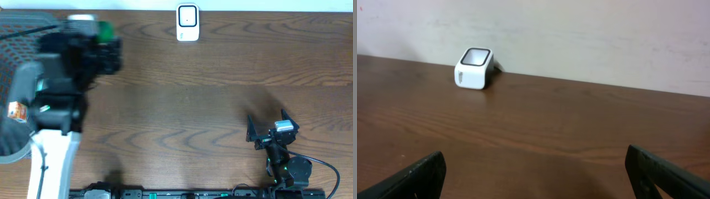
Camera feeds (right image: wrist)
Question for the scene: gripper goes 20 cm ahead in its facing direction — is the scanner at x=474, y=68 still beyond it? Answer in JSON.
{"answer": true}
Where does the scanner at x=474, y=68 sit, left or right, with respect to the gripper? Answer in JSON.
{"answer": "left"}
